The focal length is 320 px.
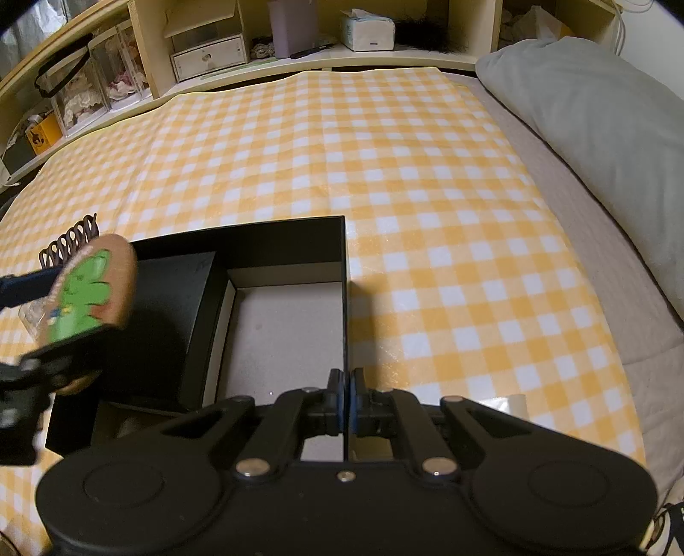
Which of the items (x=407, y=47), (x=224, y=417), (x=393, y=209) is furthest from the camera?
(x=407, y=47)

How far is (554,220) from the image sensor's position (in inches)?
11.16

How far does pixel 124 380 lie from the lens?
6.31 inches

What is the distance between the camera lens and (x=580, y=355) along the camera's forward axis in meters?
0.203

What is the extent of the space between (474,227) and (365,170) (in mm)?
132

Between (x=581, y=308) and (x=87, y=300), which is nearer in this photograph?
(x=87, y=300)

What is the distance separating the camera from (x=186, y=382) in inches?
6.57

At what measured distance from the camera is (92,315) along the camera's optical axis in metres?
0.113

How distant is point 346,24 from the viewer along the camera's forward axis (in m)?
0.499

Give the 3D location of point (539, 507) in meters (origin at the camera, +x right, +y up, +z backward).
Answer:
(0.031, -0.034, -0.036)

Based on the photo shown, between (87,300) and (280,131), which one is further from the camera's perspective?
(280,131)

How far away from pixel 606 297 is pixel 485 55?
51.4cm

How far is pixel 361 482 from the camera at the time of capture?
49 millimetres

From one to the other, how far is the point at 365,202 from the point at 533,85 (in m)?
0.353

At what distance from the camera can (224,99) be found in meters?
0.456

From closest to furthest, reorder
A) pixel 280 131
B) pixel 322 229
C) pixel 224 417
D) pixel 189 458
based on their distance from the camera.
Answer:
pixel 189 458
pixel 224 417
pixel 322 229
pixel 280 131

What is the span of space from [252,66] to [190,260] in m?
0.542

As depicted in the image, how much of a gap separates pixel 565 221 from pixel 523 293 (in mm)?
135

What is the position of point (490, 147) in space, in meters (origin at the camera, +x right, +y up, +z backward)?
(0.184, 0.193, -0.350)

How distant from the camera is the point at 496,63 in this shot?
40.1 centimetres

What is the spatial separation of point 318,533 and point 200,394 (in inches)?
6.71

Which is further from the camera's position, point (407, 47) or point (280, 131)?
point (407, 47)

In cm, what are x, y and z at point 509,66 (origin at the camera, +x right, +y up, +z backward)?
(26.8, 38.4, -37.5)
